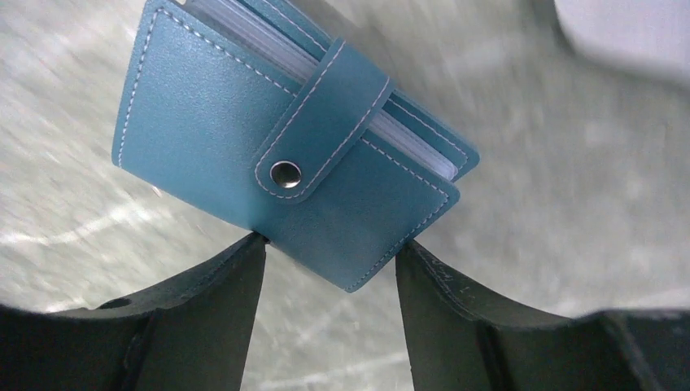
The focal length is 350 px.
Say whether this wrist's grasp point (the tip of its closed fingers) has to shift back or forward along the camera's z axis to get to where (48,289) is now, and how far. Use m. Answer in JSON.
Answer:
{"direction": "forward", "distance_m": 0.033}

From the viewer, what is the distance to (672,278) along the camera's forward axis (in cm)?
15.7

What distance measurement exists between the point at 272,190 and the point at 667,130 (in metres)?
0.141

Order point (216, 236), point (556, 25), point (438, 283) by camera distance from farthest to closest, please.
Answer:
point (216, 236), point (556, 25), point (438, 283)

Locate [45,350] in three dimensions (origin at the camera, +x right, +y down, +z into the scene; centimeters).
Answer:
(-3.7, 1.9, 4.3)

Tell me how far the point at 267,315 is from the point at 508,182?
0.133 meters

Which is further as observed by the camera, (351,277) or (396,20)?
(351,277)

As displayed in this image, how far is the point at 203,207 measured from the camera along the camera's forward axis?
0.126 m

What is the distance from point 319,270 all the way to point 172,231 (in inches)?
2.87

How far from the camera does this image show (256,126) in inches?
4.16

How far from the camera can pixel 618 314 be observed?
0.110ft

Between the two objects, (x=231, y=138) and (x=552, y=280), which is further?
(x=552, y=280)

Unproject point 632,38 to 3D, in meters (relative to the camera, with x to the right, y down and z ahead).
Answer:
(0.085, -0.047, 0.102)

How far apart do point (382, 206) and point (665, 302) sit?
15.4 cm

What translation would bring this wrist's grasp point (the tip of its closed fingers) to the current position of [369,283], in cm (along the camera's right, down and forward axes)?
(1.8, 2.4, 1.9)

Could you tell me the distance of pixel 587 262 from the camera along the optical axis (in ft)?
0.510

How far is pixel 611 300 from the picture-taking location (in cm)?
16.5

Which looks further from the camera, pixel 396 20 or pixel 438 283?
pixel 396 20

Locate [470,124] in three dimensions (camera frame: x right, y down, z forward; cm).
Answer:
(4.6, -2.7, 12.8)

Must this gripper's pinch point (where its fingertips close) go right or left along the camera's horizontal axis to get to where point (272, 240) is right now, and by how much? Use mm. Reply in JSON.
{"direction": "left", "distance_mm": 20}

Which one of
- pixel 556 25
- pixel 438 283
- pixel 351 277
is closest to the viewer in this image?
pixel 438 283

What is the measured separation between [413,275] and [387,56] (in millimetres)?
72

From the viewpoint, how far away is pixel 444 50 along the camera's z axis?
0.379 feet

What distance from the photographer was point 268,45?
0.318 feet

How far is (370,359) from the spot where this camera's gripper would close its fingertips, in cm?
9.0

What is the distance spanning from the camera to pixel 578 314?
0.561 ft

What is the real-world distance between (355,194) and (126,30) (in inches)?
3.75
